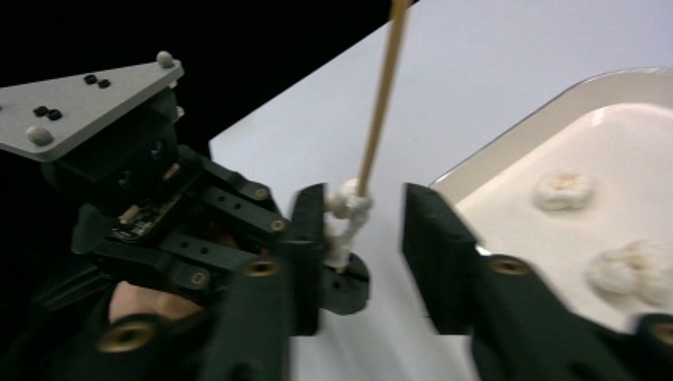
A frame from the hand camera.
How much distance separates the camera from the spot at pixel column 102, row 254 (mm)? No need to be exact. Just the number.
147
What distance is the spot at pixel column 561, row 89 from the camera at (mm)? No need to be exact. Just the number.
226
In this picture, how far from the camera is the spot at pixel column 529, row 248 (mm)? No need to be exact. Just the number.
160
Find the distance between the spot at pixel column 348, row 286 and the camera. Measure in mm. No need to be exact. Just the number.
132
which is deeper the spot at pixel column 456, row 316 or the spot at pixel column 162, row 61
spot at pixel column 162, row 61
